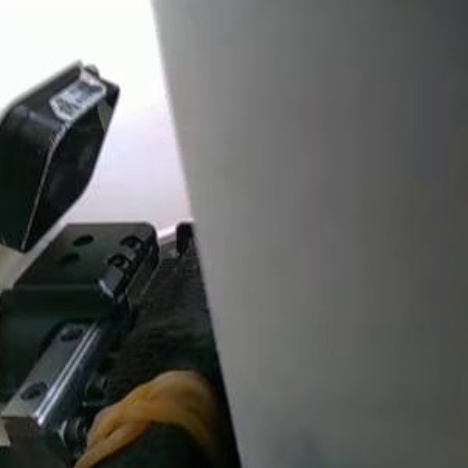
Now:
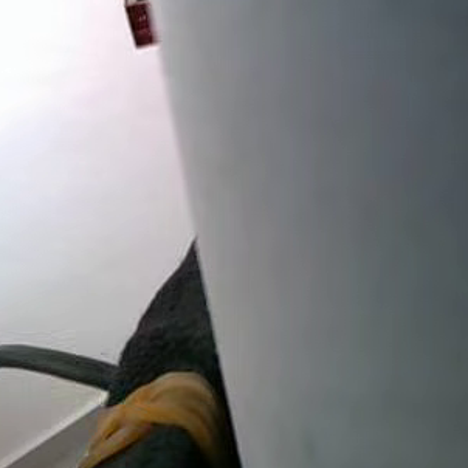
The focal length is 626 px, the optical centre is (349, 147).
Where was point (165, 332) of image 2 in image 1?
on the gripper
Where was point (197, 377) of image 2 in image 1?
on the gripper
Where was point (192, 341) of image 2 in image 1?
on the gripper
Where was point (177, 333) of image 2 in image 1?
on the gripper
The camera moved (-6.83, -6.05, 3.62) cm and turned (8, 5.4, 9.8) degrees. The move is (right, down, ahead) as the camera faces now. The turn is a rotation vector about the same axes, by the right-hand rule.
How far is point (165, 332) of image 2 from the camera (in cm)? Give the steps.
Same point in image 1: it moves with the camera, so can't triangulate
Estimated depth: about 7.6 cm
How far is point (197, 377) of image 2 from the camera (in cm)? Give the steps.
Same point in image 1: it moves with the camera, so can't triangulate
Estimated depth: about 7.0 cm
